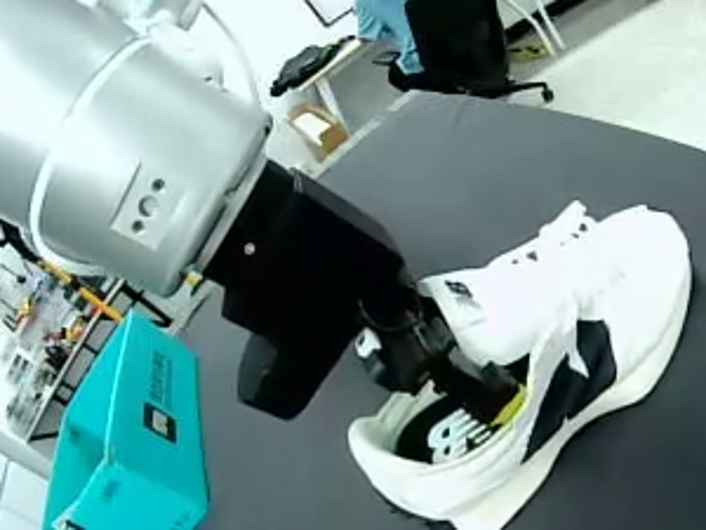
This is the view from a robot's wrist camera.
From the camera, how far is the surface at x=688, y=107? In m, please.
Answer: 1.67 m
Give the depth of the surface at x=281, y=156 relative to the camera. In m, please.
Answer: 3.33 m
Report the depth value at the surface at x=377, y=434. In m, please.
Answer: 0.31 m
depth of the surface at x=634, y=78
In m, please.
Answer: 2.06 m
Say which is nearer to the lens: the surface at x=403, y=53 or the surface at x=168, y=64.
Answer: the surface at x=168, y=64
i need the depth for the surface at x=309, y=528
In m, please.
Answer: 0.42 m
